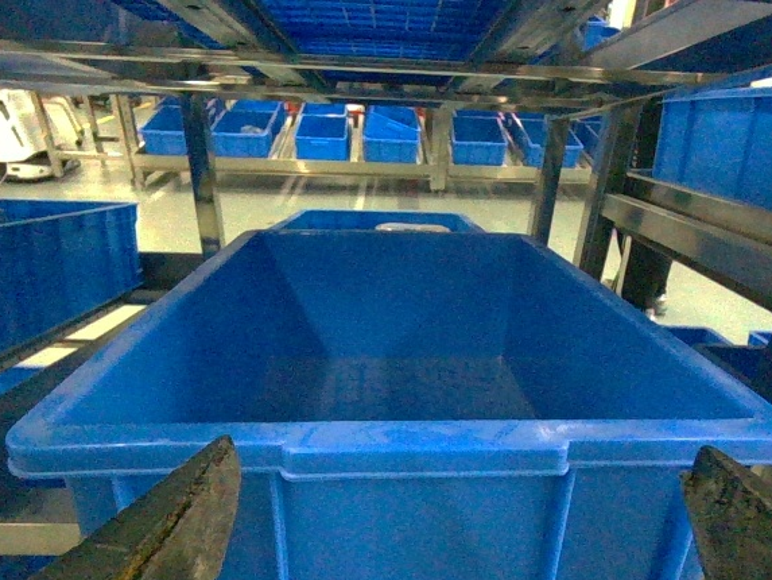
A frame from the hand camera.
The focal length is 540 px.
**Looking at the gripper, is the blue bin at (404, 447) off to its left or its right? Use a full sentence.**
Measured against the claw, the blue bin at (404, 447) lies left.

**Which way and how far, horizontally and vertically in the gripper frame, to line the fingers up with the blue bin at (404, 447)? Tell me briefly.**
You'd move 1.4 cm left and 8.2 cm down.

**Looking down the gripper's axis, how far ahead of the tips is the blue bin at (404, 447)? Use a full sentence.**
For the fingertips to be even with the blue bin at (404, 447), the arm must advance 9.2 cm.

